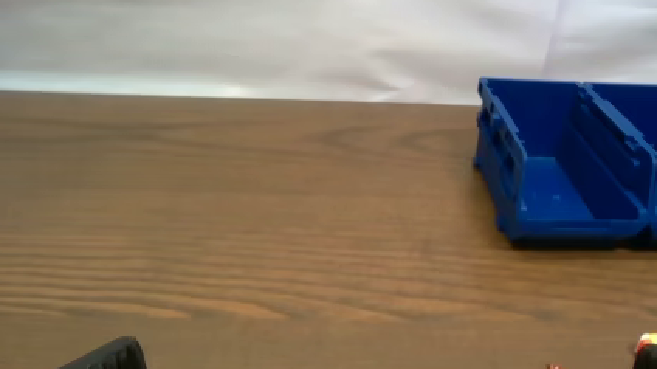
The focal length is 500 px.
Q: Which of pixel column 121, row 244 or pixel column 256, row 73 is the shorter distance from the camera?
A: Pixel column 121, row 244.
Q: Work out how far pixel column 464, row 129 is from the camera's viewpoint. Roughly is fine.
A: 55 cm.
Q: Say which is more distant from the camera: pixel column 595, row 366 or pixel column 343, row 101.
A: Pixel column 343, row 101.
